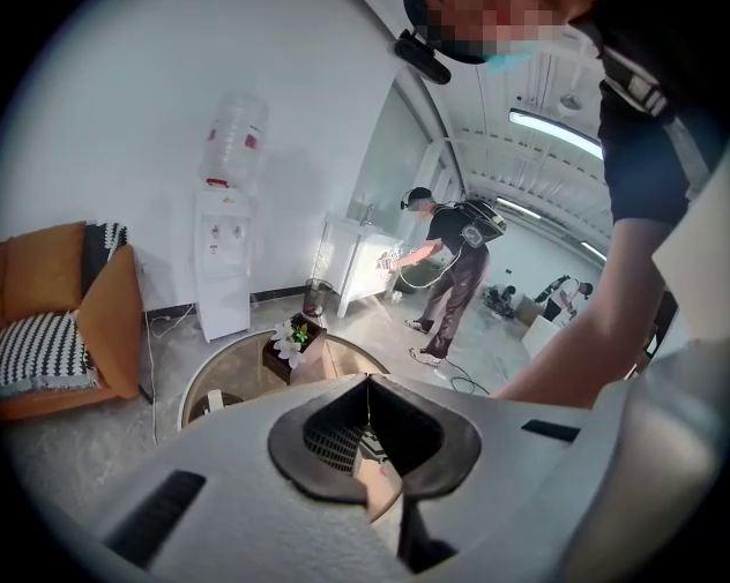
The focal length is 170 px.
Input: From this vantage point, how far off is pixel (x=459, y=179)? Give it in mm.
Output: Approximately 3641 mm
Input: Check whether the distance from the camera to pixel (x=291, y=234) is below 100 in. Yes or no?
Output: Yes
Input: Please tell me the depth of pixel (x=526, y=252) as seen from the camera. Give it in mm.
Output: Approximately 3814 mm
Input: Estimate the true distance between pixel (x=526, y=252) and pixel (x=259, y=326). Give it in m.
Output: Approximately 6.108 m
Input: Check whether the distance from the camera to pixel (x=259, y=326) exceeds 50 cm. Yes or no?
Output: Yes
